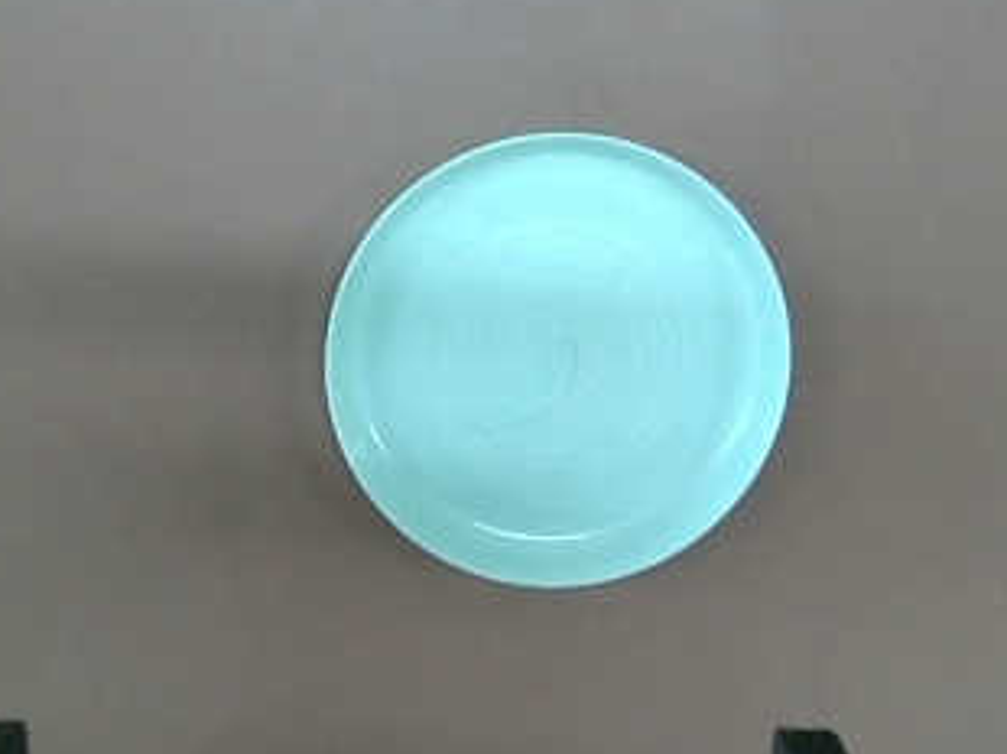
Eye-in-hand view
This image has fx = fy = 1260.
Side to side, the width of the plate seen at (x=557, y=362) is about 0.184 m.
The distance from the camera to the plate seen at (x=557, y=362) is 0.512 m.
